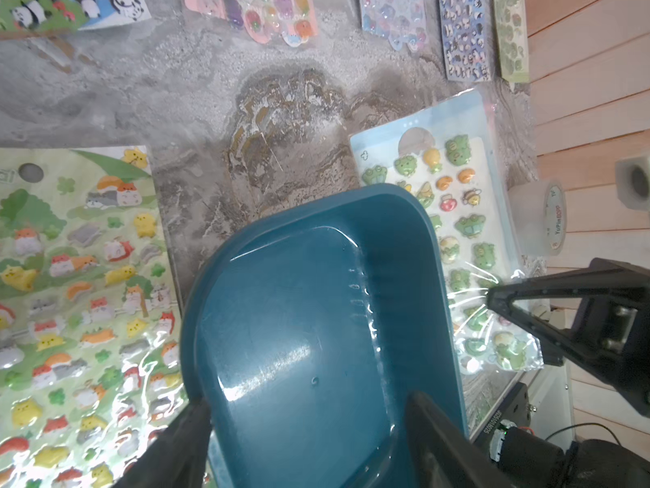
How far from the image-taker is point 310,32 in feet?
0.667

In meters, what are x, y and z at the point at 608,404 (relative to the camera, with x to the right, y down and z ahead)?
(0.528, 0.280, 0.538)

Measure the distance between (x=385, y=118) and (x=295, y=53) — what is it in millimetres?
95

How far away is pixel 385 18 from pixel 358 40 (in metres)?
0.040

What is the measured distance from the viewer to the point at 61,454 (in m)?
0.120

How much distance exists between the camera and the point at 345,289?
0.216 meters

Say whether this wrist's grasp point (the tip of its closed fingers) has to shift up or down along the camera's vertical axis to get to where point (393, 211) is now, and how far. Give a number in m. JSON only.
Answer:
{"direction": "up", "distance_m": 0.071}

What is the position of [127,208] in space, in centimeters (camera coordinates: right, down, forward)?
(-10.3, -1.7, 13.6)

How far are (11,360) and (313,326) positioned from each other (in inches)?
6.17

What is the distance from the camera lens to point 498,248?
0.683ft

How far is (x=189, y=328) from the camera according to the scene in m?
0.107

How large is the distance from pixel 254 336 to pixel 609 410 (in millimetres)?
725

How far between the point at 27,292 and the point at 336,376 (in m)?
0.188

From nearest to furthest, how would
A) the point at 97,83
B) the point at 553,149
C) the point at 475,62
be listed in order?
the point at 97,83
the point at 475,62
the point at 553,149

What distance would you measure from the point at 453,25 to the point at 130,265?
0.384 metres

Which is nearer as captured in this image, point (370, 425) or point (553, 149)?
point (370, 425)

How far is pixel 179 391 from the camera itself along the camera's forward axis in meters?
0.150

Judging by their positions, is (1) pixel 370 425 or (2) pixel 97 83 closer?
(2) pixel 97 83

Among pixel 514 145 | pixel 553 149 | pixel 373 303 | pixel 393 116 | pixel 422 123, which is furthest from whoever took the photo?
pixel 553 149

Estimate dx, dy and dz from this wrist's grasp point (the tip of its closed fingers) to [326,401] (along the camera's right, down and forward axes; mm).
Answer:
(7, 59, 111)

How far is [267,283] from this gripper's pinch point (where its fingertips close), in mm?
92

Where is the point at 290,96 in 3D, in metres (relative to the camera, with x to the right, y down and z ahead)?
(-0.025, -0.097, 0.194)

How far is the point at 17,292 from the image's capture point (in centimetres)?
11.2

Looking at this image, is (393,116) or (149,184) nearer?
(149,184)

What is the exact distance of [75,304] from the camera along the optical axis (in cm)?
12.3

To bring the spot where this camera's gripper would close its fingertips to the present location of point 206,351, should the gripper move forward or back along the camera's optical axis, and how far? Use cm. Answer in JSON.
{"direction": "forward", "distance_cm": 5.8}

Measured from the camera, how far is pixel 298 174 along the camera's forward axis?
0.198 meters
